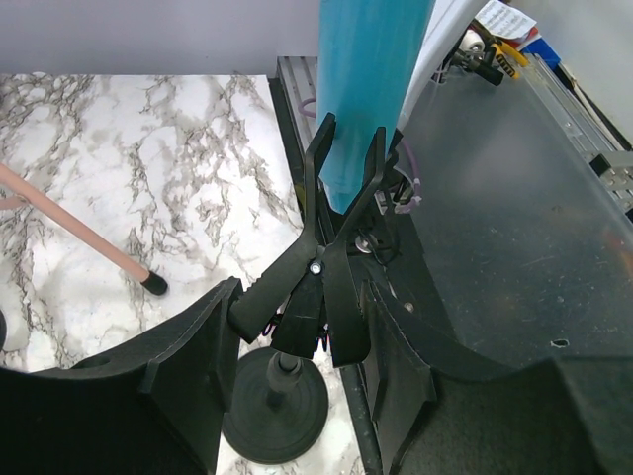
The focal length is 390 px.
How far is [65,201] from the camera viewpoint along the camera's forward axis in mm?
469

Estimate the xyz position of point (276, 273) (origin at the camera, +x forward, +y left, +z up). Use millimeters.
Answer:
(129, 14, -10)

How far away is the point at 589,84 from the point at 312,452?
2757 millimetres

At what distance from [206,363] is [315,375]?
0.330 m

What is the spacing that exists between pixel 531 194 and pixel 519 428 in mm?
666

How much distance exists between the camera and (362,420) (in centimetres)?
39.6

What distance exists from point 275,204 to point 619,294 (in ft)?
1.630

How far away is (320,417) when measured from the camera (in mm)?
383

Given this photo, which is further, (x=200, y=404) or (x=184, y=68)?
(x=184, y=68)

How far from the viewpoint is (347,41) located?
0.115 m

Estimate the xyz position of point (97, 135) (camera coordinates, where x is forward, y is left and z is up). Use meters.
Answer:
(0.532, 0.308, 0.149)

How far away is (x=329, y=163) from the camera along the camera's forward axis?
167 mm

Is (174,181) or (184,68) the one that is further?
(184,68)

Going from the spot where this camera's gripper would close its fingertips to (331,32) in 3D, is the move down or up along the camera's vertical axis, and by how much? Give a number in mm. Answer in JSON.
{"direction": "up", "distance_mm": 82}

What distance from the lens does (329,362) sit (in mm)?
421

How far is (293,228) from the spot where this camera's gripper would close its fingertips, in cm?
36.0

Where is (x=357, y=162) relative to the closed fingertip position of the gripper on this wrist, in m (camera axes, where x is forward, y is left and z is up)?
(0.012, -0.022, 0.052)

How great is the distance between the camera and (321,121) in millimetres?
150

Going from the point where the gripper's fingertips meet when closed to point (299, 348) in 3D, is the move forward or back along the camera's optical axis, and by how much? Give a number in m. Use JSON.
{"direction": "back", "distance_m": 0.022}

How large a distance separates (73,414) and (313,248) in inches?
3.58

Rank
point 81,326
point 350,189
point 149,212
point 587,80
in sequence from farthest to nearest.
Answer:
point 587,80, point 149,212, point 81,326, point 350,189

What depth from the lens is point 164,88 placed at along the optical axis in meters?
0.606

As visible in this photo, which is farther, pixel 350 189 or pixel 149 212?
pixel 149 212

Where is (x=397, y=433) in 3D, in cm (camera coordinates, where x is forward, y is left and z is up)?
(7.9, -1.6, -3.9)

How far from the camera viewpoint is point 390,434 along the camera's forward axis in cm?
8.7

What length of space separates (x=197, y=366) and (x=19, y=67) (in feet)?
2.346

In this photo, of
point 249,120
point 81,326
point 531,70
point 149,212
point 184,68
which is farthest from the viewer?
point 531,70
